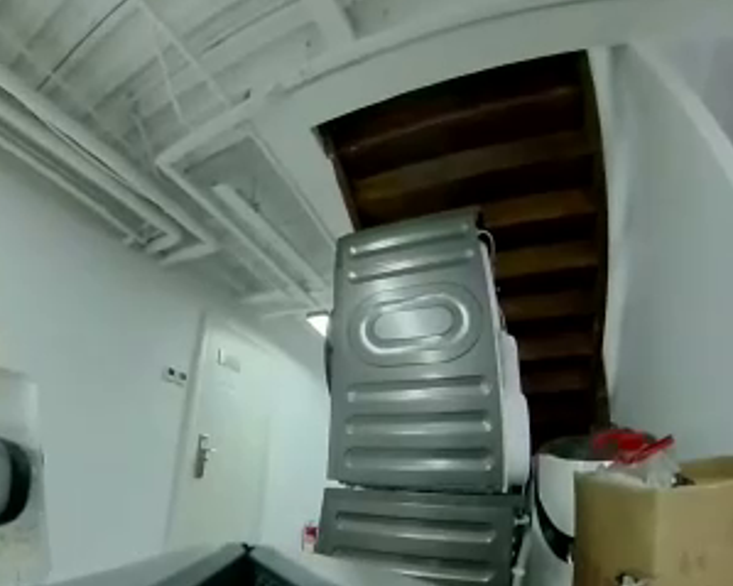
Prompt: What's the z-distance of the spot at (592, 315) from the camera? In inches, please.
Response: about 80.3in

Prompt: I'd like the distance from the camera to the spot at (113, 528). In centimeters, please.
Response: about 143.0cm

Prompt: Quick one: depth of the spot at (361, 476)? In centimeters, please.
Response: about 91.4cm

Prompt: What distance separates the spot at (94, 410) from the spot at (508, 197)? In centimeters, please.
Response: about 242.7cm

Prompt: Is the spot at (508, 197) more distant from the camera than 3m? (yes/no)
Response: no

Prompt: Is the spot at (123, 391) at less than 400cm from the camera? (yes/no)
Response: yes

